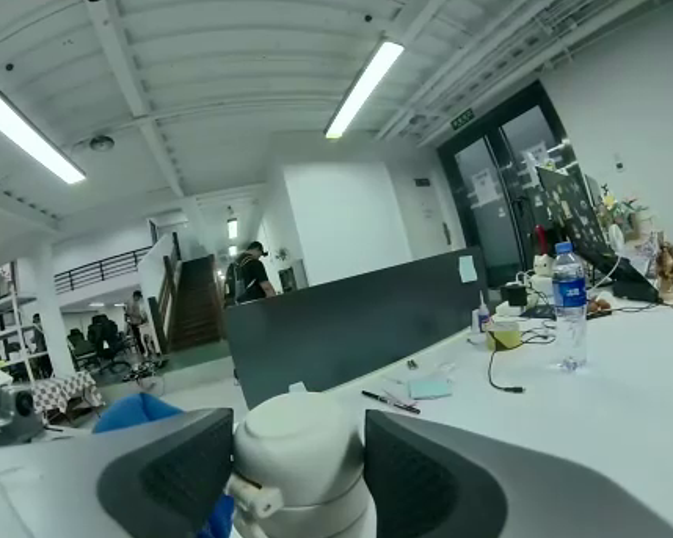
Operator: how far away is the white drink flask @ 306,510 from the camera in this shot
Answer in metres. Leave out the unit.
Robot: 0.06
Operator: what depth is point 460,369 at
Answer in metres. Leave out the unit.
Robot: 0.49
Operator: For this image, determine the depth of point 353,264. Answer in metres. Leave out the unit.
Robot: 2.76
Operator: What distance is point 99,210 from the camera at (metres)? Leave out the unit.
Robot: 2.46
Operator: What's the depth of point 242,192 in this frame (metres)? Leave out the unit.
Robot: 3.52
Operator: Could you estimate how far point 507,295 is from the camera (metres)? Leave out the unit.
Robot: 0.78
